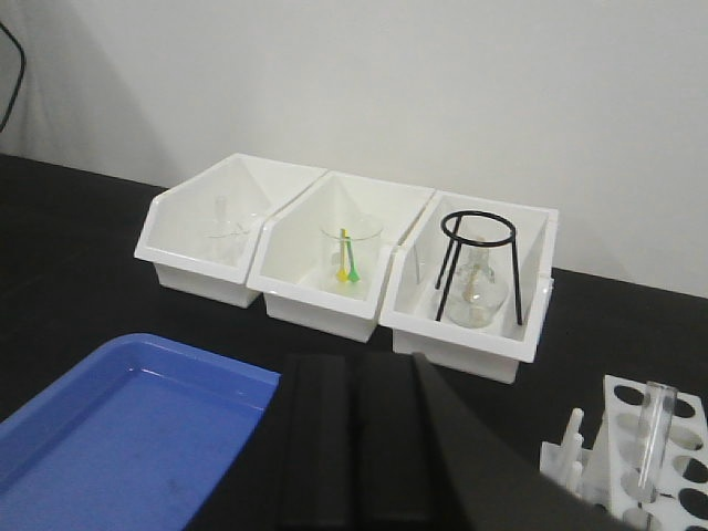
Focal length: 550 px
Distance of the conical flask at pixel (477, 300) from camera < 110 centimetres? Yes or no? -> Yes.
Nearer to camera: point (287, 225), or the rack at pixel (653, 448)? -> The rack at pixel (653, 448).
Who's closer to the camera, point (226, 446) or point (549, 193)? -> Point (226, 446).
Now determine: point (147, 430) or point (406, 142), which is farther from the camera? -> Point (406, 142).
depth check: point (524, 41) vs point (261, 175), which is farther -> Point (261, 175).
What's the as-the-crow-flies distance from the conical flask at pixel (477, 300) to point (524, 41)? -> Approx. 32.2 centimetres.
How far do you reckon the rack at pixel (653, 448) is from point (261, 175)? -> Approx. 61.8 centimetres.
